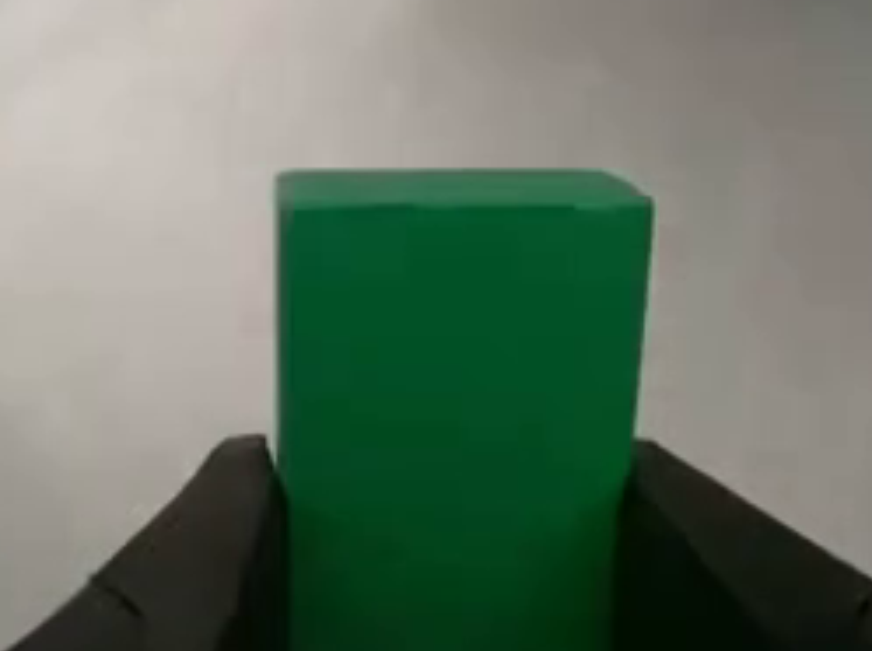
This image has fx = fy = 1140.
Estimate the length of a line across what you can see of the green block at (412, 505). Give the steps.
Actual size ≈ 2.8 cm
Edge pixels: (288, 505), (618, 505)
Size in pixels = 618 - 288 = 330 px
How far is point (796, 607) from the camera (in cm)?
7.1
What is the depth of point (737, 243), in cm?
34.4
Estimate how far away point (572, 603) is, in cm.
9.4
